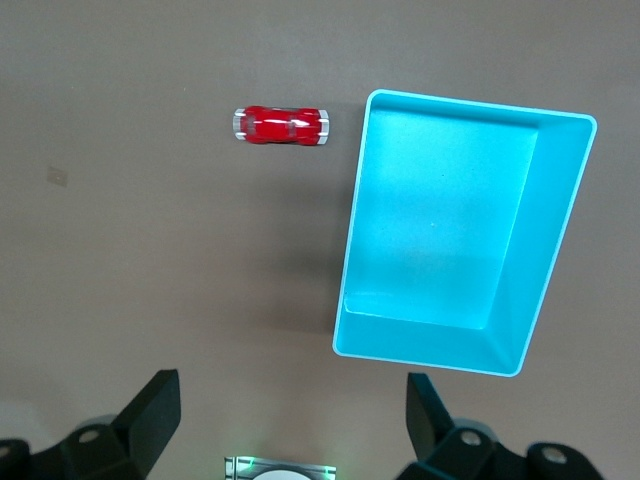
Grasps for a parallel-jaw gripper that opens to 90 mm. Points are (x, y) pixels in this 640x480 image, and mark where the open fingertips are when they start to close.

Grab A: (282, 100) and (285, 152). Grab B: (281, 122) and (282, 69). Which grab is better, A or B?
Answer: A

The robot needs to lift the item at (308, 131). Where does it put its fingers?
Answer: [[280, 100], [281, 151]]

